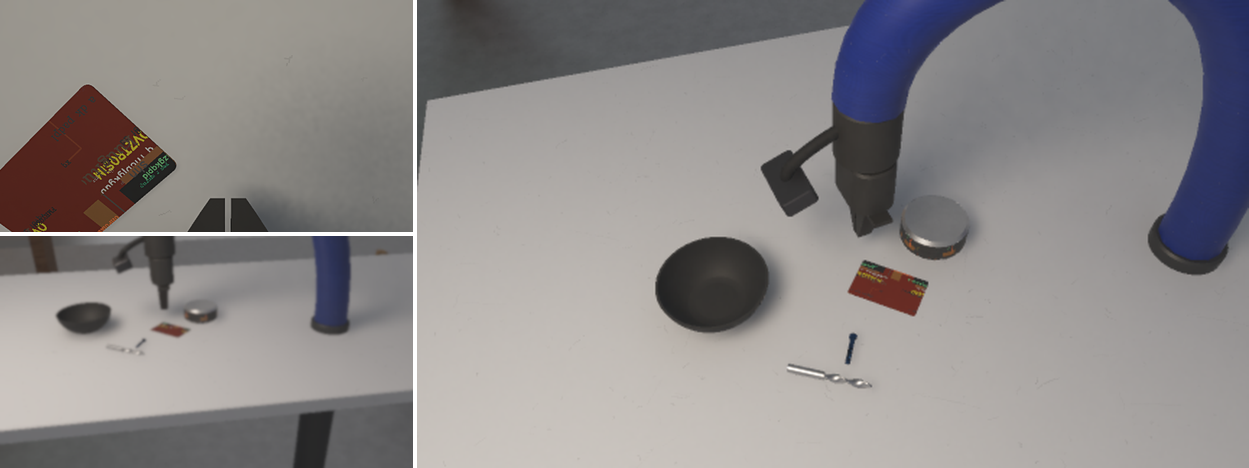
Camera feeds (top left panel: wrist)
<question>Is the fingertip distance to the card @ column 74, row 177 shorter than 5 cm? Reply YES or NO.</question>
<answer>NO</answer>
